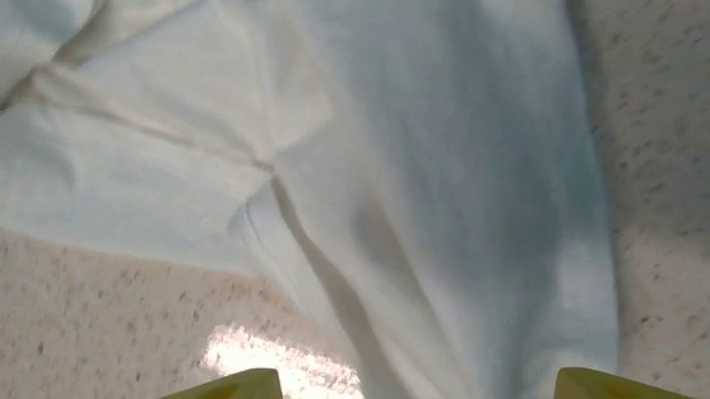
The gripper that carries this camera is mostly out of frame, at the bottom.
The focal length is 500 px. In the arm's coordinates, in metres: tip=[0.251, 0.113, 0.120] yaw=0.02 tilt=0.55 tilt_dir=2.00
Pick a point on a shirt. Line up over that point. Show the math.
Shirt: at (459, 279)
Where the gripper would land: (473, 314)
Offset right in the image ≈ -0.006 m
Offset up in the image ≈ 0.012 m
Image right, in the arm's axes = (cos(yaw), sin(yaw)) = (cos(0.02), sin(0.02)) = (1.000, 0.020)
Image up, in the arm's axes = (-sin(yaw), cos(yaw)) = (-0.020, 1.000)
Move = offset right * image right + offset up * image up = -0.006 * (1.000, 0.020) + 0.012 * (-0.020, 1.000) = (-0.006, 0.012) m
New position = tip + move = (0.251, 0.113) + (-0.006, 0.012) = (0.245, 0.125) m
Length of the move = sqrt((-0.006)^2 + 0.012^2) = 0.013 m
Lined up already (within 0.02 m)? 0.013 < 0.02, so yes
